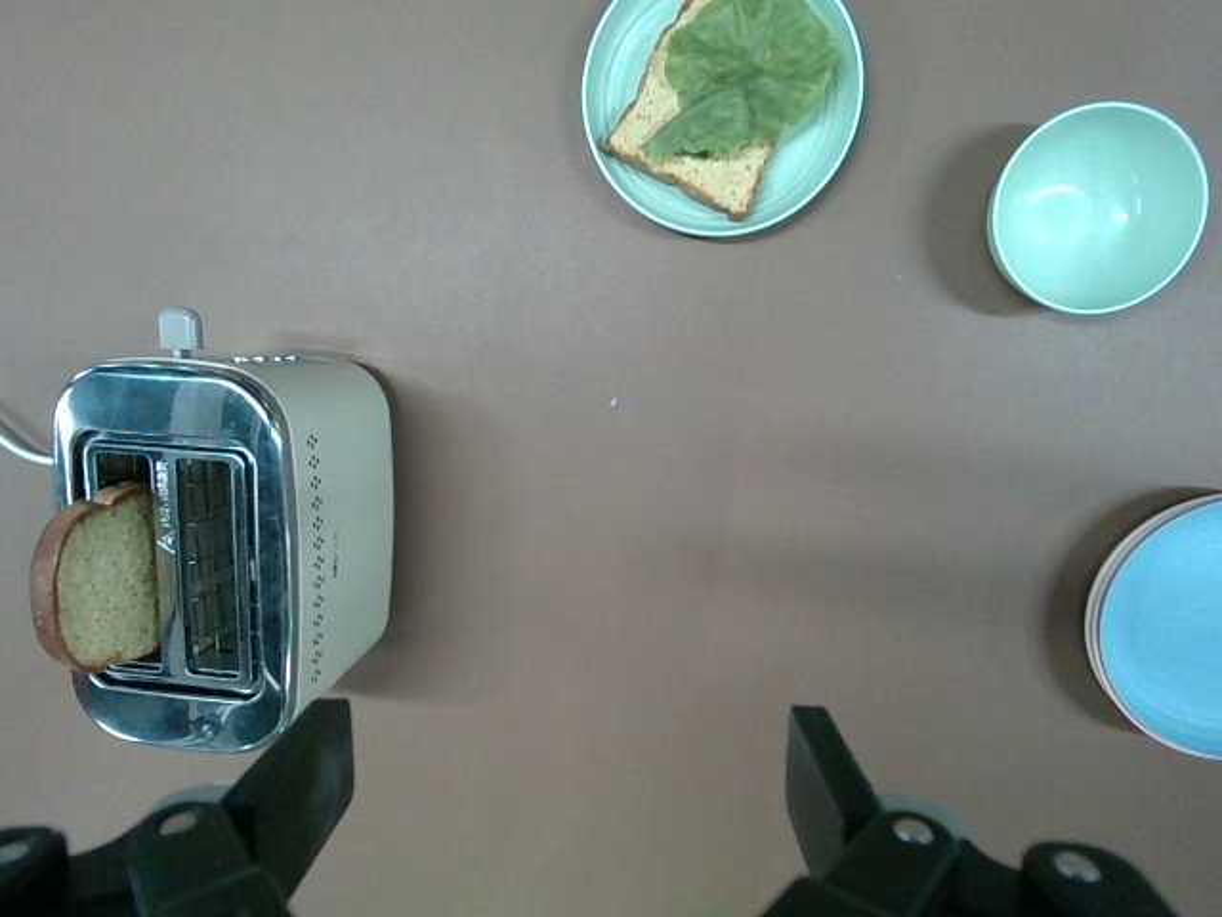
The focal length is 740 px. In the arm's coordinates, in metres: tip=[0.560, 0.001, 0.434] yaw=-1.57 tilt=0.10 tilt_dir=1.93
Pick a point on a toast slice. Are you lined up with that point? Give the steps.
Toast slice: at (96, 554)
Where the gripper would land: (654, 477)
Error right in the image ~ -0.311 m
Error up in the image ~ -0.013 m
Image right, in the arm's axes = (cos(yaw), sin(yaw)) = (cos(-1.57), sin(-1.57)) = (0.001, -1.000)
Image up, in the arm's axes = (-sin(yaw), cos(yaw)) = (1.000, 0.001)
Move = error right * image right + error up * image up = -0.311 * (0.001, -1.000) + (-0.013) * (1.000, 0.001) = (-0.013, 0.311) m
Target = tip + move = (0.560, 0.001) + (-0.013, 0.311) = (0.547, 0.312) m
Distance to move = sqrt((-0.013)**2 + 0.311**2) = 0.311 m
Lined up (within 0.02 m)? 0.311 >= 0.02, so no
